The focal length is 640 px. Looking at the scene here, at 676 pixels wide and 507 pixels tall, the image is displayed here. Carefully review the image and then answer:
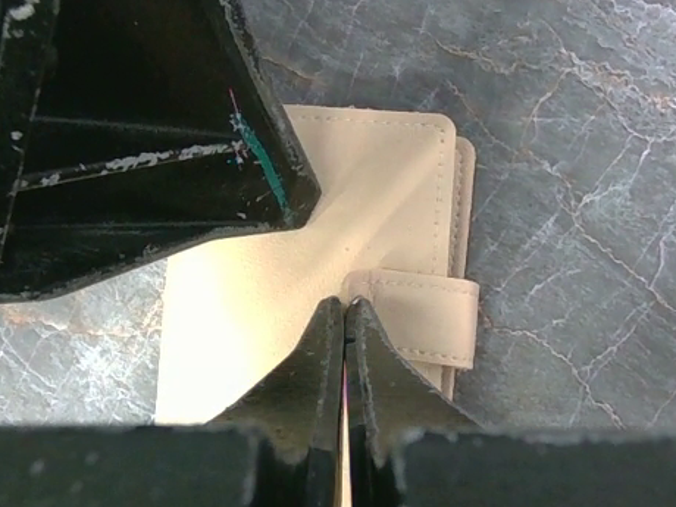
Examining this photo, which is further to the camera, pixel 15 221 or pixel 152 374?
pixel 152 374

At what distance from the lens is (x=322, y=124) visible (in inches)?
6.35

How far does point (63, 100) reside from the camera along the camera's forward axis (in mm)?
99

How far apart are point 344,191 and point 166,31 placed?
70 millimetres

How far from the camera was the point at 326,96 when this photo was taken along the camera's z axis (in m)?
0.181

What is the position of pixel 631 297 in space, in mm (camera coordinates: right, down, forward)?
(78, 12, 166)

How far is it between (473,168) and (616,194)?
0.039 metres

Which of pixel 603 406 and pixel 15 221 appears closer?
pixel 15 221

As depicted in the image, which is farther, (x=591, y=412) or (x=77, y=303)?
(x=77, y=303)

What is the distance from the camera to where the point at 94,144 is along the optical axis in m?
0.103

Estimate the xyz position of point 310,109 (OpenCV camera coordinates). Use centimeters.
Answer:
(-0.7, -3.7, 16.2)

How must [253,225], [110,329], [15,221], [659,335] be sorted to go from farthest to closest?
[110,329] → [659,335] → [253,225] → [15,221]

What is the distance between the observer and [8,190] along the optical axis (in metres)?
0.087

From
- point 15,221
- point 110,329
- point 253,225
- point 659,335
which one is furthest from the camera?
point 110,329

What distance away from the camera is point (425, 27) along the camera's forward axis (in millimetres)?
178

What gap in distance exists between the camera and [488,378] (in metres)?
0.170

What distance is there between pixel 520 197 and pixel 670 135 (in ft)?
0.140

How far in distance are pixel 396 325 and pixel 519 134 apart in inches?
2.51

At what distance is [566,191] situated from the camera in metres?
0.170

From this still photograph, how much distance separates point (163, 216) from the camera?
0.127m

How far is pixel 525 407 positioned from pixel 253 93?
0.358ft

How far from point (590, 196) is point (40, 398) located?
166 mm

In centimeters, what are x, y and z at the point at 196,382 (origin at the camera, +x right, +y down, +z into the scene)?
(-3.7, 3.4, 17.0)
